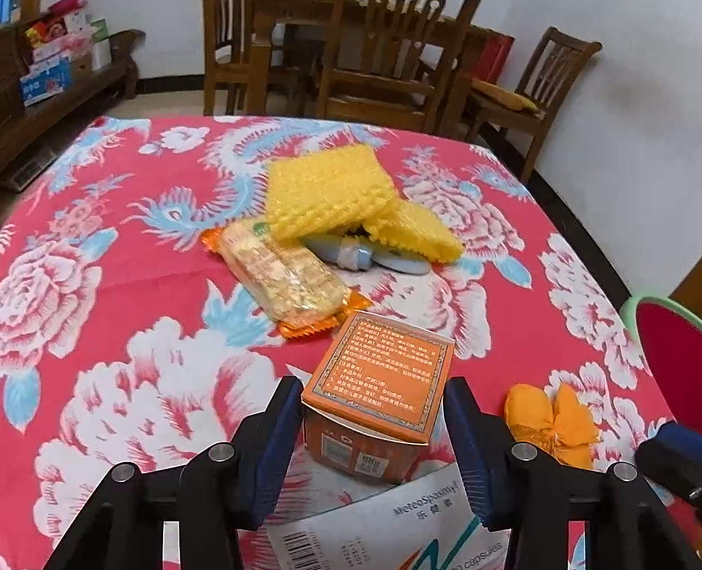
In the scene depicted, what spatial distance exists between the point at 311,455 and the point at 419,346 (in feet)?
0.223

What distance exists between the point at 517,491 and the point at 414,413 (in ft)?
0.158

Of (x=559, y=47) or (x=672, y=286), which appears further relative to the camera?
(x=559, y=47)

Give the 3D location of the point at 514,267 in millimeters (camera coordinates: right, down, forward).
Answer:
(135, -15, 268)

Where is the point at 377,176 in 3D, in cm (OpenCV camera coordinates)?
(1.6, -6.9, 21.2)

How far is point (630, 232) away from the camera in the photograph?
3.381 feet

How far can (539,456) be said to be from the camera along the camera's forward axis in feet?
0.229

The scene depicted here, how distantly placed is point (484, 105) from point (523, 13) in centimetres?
117.4

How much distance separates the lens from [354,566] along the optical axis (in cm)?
9.6

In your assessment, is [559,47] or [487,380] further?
[559,47]

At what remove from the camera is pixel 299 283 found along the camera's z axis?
0.623 feet

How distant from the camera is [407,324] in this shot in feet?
0.453

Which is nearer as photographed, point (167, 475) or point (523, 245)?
point (167, 475)

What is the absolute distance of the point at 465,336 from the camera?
0.681ft

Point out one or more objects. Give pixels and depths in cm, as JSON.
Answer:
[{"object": "flowered worktop", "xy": [102, 303], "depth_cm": 17.6}, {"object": "white medicine carton", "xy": [385, 547], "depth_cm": 10.3}, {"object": "orange box", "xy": [382, 389], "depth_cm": 11.4}]

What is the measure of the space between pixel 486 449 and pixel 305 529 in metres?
0.075

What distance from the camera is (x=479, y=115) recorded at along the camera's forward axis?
127.4cm

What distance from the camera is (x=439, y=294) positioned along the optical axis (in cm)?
22.9
